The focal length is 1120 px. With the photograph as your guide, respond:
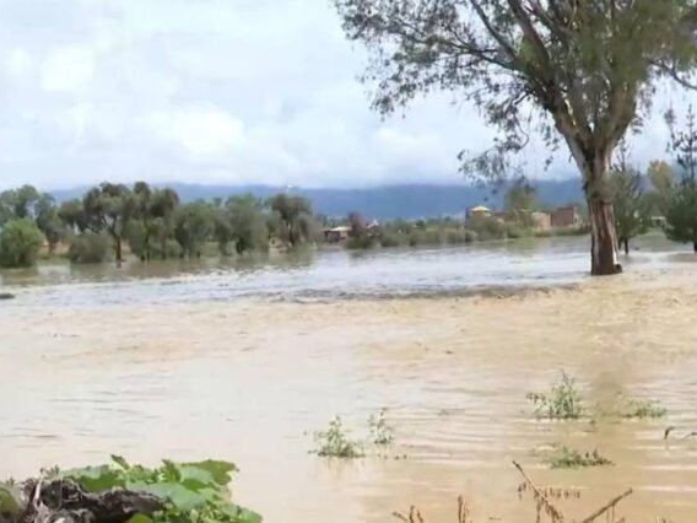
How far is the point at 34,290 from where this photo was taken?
3190 centimetres

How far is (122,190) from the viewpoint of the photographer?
6824 centimetres

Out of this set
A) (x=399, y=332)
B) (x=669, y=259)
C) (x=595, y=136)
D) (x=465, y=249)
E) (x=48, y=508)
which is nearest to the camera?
(x=48, y=508)

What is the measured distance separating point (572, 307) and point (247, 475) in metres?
12.2

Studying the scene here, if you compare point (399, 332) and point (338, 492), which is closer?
point (338, 492)

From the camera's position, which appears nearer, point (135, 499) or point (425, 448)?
point (135, 499)

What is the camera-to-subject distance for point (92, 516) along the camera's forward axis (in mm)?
3778

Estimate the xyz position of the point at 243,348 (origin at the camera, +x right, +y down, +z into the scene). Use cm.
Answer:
(-126, 104, 1362)

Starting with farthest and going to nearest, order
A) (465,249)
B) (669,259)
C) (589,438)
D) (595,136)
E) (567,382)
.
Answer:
(465,249)
(669,259)
(595,136)
(567,382)
(589,438)

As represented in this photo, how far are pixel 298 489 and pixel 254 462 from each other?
860 millimetres

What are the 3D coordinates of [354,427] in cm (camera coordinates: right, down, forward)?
(4, 113, 761)

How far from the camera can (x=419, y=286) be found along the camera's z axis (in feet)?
84.6

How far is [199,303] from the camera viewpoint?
22.5 m

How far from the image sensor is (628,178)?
2708 centimetres

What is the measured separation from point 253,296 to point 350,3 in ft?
23.8

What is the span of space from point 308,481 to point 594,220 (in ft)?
70.0

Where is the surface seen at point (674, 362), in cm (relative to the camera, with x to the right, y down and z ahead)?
(303, 94, 1028)

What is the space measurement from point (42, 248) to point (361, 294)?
49319 mm

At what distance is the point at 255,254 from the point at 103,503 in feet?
228

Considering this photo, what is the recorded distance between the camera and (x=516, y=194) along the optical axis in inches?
1108

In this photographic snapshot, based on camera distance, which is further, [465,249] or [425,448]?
[465,249]

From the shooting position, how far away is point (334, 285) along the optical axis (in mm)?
28173

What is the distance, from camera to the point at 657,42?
74.8 ft
